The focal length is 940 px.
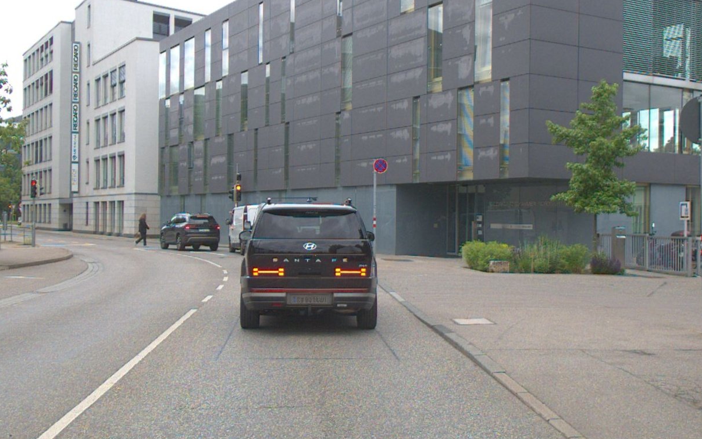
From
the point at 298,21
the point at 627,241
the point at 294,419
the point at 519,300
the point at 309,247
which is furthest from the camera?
the point at 298,21

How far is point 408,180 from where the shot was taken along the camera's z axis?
3707 cm

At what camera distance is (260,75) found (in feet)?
164

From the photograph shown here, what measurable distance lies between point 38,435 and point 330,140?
3678 centimetres

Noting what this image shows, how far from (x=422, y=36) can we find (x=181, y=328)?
2503 centimetres

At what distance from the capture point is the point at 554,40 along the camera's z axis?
103 feet

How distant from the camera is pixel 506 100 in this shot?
3199cm

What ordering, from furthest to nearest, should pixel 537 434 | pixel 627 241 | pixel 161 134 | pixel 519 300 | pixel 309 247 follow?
pixel 161 134, pixel 627 241, pixel 519 300, pixel 309 247, pixel 537 434

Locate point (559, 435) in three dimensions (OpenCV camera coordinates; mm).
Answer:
(1493, 1482, 6792)

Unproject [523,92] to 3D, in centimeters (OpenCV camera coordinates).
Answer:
(564, -396, 3093)

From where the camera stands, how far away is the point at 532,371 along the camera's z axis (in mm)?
9227

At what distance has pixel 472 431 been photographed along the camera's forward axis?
6858mm

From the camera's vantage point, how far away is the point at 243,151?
2058 inches

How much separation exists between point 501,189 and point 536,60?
715cm

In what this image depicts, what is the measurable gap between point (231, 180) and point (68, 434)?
48314mm

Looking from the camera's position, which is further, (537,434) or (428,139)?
(428,139)

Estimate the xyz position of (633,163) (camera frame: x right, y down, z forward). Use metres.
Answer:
(10.03, -1.91, 33.67)

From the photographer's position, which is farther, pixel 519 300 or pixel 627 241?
pixel 627 241

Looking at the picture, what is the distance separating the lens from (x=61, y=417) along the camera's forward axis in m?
7.14

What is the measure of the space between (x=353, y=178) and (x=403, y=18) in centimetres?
715

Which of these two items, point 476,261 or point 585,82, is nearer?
point 476,261

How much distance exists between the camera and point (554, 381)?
869 centimetres

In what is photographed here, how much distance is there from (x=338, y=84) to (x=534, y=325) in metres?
30.2
